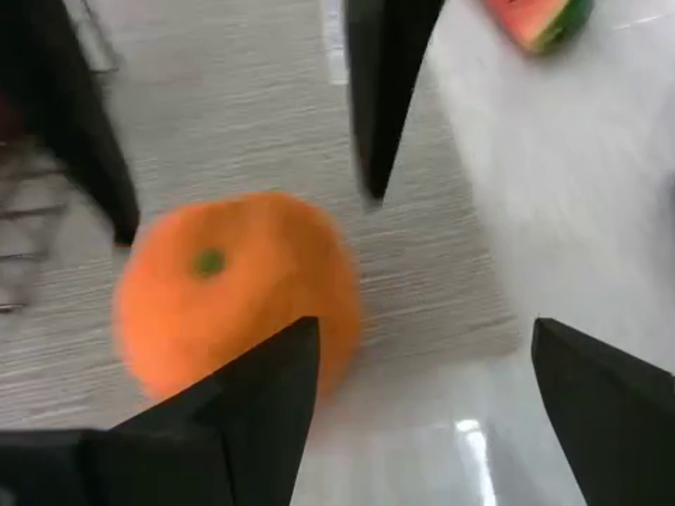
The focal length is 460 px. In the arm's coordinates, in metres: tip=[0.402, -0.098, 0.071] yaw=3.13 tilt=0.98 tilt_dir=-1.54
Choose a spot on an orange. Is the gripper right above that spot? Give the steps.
Orange: pixel (235, 297)
Going straight down, the gripper lands at: (428, 408)
Offset right in the picture ≈ -0.049 m
Offset up in the picture ≈ 0.012 m
Picture right, in the arm's axes = (cos(yaw), sin(yaw)) = (cos(3.13), sin(3.13)) = (-1.000, 0.012)
Picture up, in the arm's axes = (-sin(yaw), cos(yaw)) = (-0.012, -1.000)
Move = offset right · picture right + offset up · picture up = -0.049 · (-1.000, 0.012) + 0.012 · (-0.012, -1.000) = (0.049, -0.013) m
New position = tip + move = (0.402, -0.098) + (0.049, -0.013) = (0.451, -0.111) m
Length of the move = √(0.049² + (-0.013)²) = 0.051 m
Lined up (within 0.02 m)? 0.051 ≥ 0.02, so no
